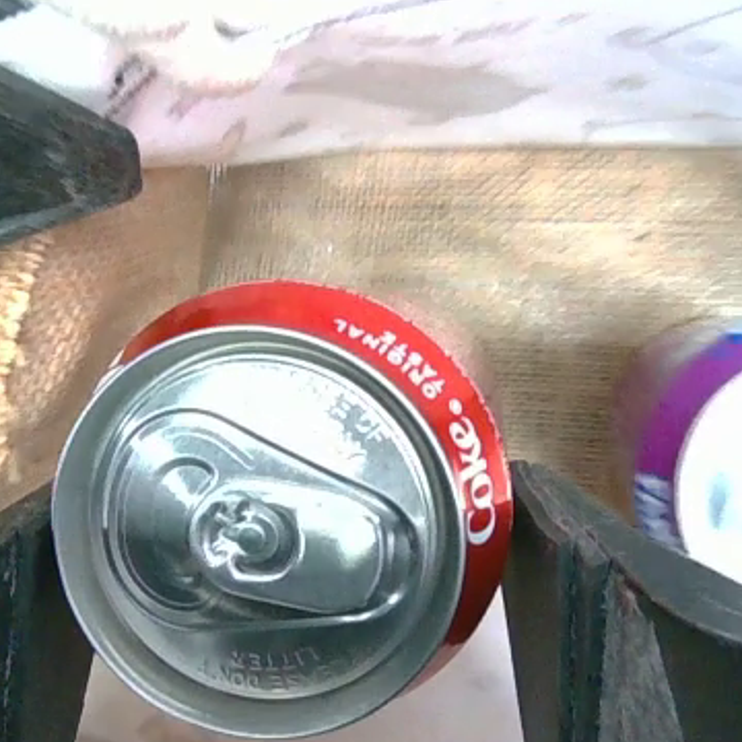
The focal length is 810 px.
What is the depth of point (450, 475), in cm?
10.4
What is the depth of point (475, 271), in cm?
26.7
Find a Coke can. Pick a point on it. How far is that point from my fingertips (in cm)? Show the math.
Where the fingertips would meet: at (311, 476), depth ≈ 14.9 cm
Coke can: at (283, 510), depth ≈ 10.2 cm
Ahead = object depth − fingertip depth = 10.2 − 14.9 = -4.7 cm
Right of the fingertips ≈ -0.1 cm
Down from the fingertips ≈ -0.1 cm
Distance = √(ahead² + right² + down²) = √((-4.7)² + (-0.1)² + (-0.1)²) = 4.7 cm
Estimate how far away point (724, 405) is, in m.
0.144
